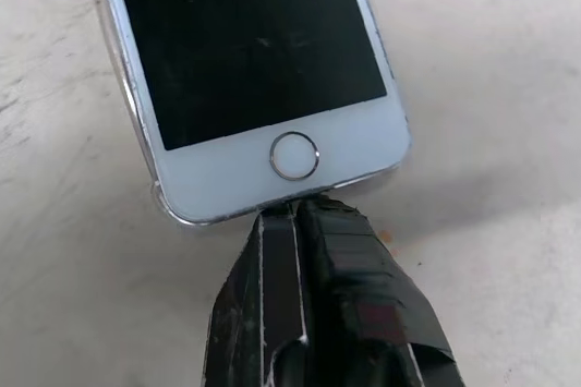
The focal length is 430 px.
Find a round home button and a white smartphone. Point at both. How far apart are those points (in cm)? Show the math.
Round home button: at (294, 155), depth ≈ 9.6 cm
White smartphone: at (249, 55), depth ≈ 9.5 cm
Offset across the image ≈ 2.4 cm
Depth offset = 9.6 - 9.5 = 0.1 cm
Distance = sqrt(offset across the image^2 + depth offset^2) = sqrt(2.4^2 + 0.1^2) = 2.4 cm
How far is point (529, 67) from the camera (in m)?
0.12
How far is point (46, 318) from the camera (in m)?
0.09
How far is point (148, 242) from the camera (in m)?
0.10
